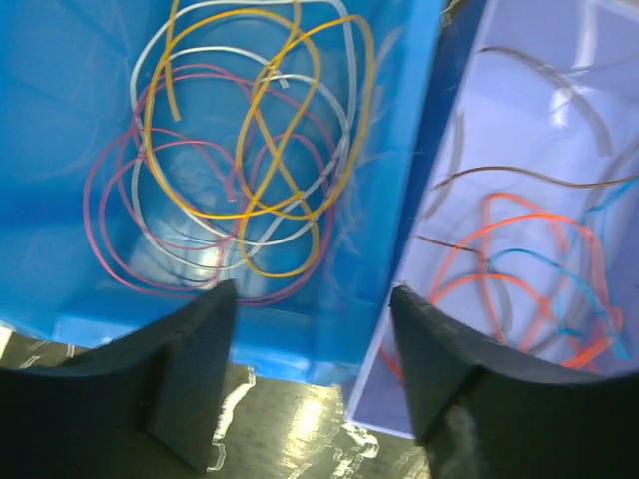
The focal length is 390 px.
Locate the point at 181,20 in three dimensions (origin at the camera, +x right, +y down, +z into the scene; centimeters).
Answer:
(-8.1, -12.9, 22.3)

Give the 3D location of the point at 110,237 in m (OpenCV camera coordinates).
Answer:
(-0.120, -0.004, 0.221)

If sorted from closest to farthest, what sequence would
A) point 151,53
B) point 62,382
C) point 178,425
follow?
1. point 62,382
2. point 178,425
3. point 151,53

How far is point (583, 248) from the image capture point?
25.5 cm

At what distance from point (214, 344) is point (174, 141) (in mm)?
160

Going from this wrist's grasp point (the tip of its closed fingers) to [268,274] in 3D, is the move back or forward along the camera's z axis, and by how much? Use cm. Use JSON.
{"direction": "forward", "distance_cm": 9.4}

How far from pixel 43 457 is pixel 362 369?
0.11m

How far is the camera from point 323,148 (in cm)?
23.7

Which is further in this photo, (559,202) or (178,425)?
(559,202)

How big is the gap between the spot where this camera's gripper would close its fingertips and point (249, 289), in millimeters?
105

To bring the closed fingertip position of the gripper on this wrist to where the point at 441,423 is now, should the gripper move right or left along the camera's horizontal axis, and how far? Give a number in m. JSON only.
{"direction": "right", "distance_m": 0.026}

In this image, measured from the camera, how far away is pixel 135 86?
21.9cm

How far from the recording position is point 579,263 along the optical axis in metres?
0.26

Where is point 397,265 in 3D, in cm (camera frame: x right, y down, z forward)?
(3.6, 1.0, 18.0)

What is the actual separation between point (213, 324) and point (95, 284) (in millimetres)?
142

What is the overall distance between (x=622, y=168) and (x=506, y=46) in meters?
0.11

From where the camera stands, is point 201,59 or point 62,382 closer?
point 62,382

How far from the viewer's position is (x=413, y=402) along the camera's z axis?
9.9cm

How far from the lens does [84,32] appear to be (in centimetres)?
16.7

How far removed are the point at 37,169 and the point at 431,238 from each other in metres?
0.21

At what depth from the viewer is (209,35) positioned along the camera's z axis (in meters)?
0.23

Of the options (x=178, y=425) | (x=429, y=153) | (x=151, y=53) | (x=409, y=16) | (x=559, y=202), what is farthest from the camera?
(x=559, y=202)

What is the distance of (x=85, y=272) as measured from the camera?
0.20 m

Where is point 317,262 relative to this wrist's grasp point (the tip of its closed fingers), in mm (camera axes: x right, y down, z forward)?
(-1, -7, 95)

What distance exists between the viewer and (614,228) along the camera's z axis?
0.26 metres

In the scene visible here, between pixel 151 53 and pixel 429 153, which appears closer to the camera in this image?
pixel 429 153

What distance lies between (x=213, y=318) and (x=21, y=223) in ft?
0.34
